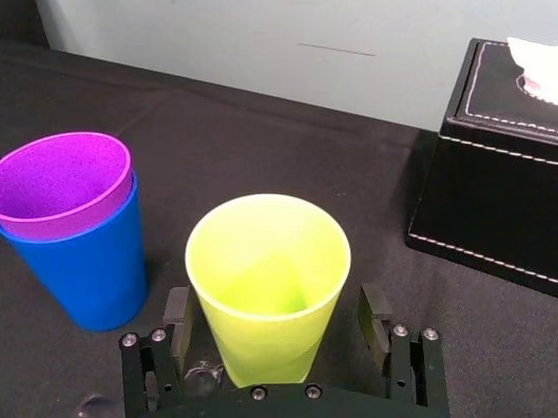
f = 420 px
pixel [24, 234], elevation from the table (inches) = 3.4
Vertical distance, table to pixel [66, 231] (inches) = 3.4
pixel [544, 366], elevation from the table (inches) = 0.0
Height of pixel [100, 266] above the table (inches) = 2.3
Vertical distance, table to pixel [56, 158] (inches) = 3.3
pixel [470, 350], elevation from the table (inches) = 0.0
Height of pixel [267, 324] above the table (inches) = 3.2
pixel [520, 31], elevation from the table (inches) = 0.8
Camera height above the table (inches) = 8.1
